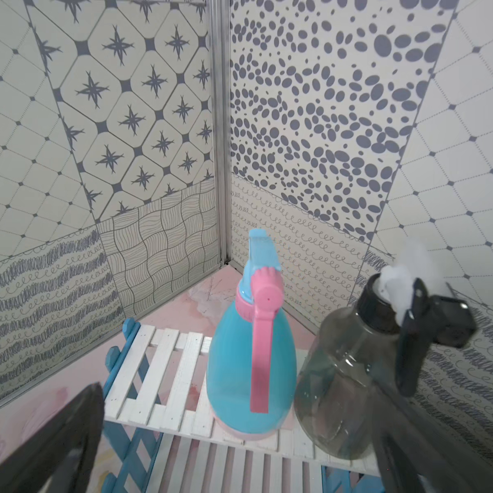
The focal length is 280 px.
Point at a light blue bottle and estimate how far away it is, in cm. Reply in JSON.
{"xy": [266, 362], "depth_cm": 14.3}
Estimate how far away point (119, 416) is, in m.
0.272
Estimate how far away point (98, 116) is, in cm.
48.2
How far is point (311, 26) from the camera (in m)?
0.431
